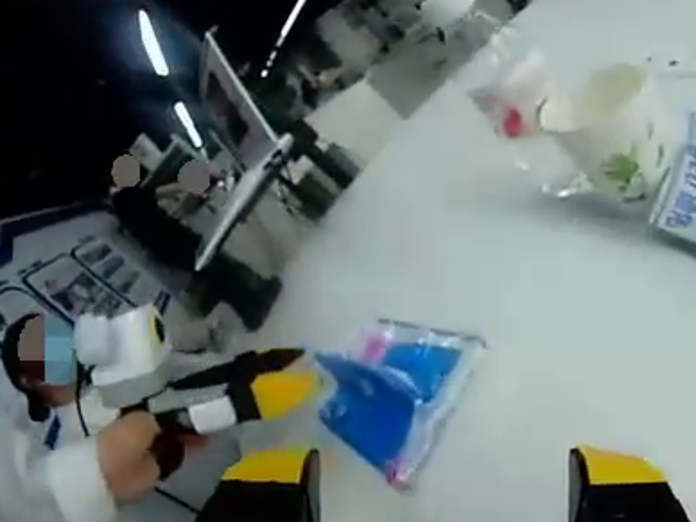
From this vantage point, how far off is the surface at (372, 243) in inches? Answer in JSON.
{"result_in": 18.1}
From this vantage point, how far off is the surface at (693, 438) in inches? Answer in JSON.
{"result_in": 3.8}
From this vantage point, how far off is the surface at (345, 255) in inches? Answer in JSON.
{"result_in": 19.9}
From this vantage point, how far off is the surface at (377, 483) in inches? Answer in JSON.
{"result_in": 8.9}
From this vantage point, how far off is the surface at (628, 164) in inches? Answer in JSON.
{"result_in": 6.3}
